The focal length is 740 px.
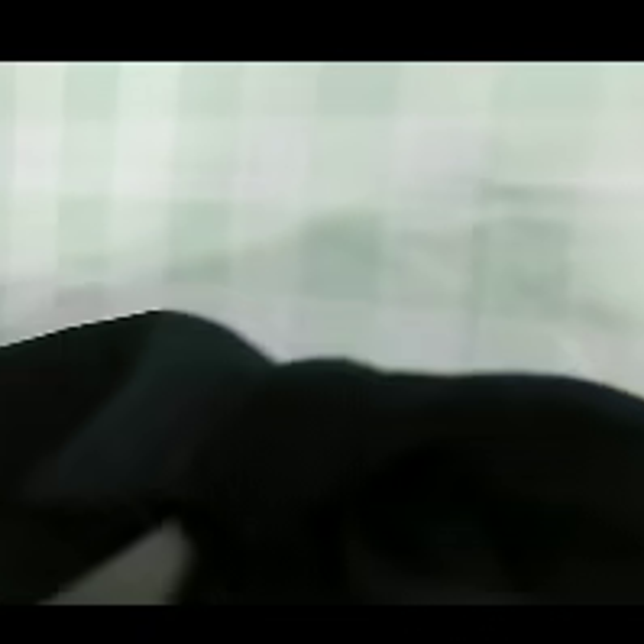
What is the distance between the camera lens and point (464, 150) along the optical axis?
1.023 feet

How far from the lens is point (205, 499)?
167mm

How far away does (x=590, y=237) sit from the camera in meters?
0.29

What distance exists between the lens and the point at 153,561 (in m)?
0.14

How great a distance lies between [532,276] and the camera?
0.966ft

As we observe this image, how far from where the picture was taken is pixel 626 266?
28.0 centimetres

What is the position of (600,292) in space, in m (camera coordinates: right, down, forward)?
(0.102, -0.010, 0.283)

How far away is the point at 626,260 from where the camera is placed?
0.28 metres

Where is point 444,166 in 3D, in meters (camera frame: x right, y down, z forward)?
(0.050, -0.064, 0.315)

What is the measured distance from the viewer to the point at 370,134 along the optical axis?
1.074 feet

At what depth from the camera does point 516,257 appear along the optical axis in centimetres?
29.7
